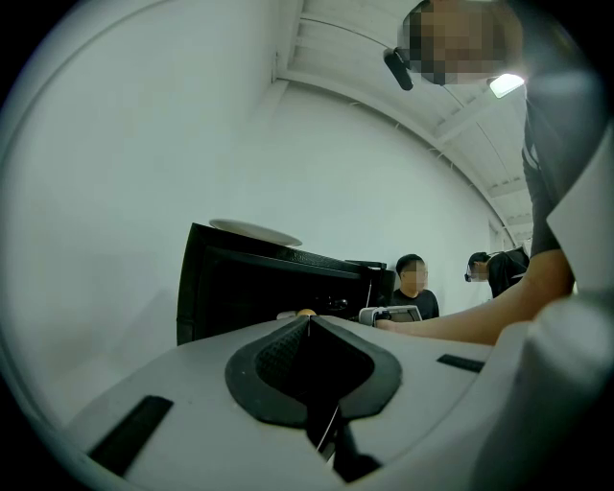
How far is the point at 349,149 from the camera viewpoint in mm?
1101

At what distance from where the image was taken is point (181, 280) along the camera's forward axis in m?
0.125

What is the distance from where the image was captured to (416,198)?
1.231 metres

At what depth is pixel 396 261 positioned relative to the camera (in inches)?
44.77

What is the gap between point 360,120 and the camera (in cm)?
115.4

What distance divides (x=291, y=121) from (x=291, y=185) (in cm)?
62.9

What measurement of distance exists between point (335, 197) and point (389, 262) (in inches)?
27.47

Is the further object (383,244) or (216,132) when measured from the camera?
(383,244)

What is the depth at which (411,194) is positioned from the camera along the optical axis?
1.215m

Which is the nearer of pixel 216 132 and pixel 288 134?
pixel 216 132

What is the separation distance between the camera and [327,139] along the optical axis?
106.4 cm

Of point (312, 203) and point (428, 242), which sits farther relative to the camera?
point (428, 242)

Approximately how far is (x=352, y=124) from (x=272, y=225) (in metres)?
1.245

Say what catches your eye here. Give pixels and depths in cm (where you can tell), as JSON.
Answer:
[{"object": "top plate", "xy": [253, 231], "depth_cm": 16.5}, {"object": "fridge", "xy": [230, 297]}]

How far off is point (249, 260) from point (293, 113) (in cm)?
144.6

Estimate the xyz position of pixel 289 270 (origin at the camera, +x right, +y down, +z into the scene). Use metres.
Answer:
(-0.029, 0.040, 0.211)

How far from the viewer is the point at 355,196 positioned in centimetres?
108.2

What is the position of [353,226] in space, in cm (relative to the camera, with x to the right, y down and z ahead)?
(33.8, -13.2, 106.6)
